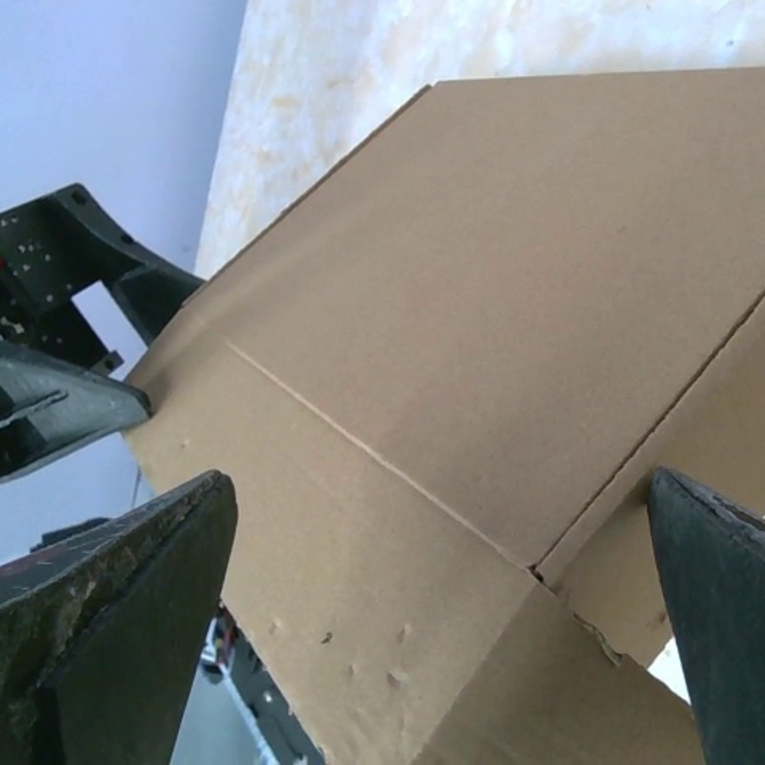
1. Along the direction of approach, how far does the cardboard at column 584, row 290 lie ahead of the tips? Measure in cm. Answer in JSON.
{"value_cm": 5.9}
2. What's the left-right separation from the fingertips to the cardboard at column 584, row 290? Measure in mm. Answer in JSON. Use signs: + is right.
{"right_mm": 38}
